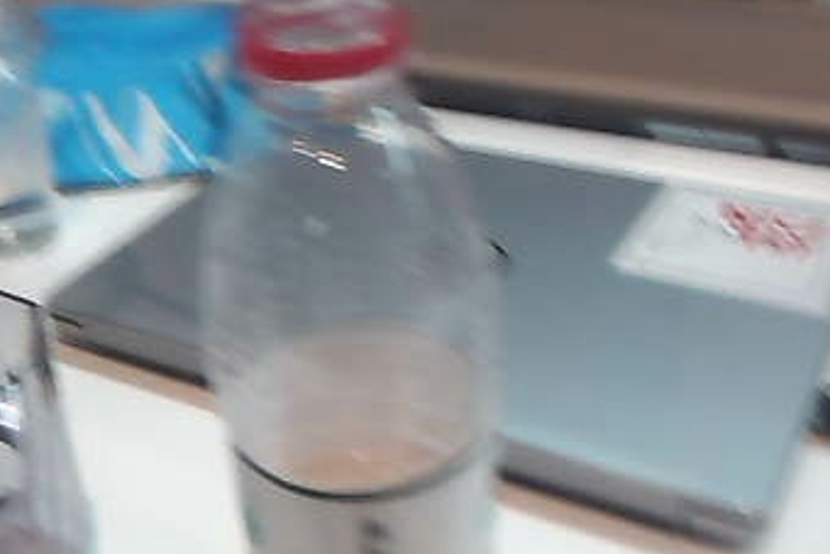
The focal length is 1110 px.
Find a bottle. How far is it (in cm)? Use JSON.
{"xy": [350, 294], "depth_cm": 21.3}
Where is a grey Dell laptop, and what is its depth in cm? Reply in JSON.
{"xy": [677, 311], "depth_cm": 46.2}
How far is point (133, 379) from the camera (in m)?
0.484
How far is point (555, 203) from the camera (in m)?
0.544
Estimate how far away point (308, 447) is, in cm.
23.0
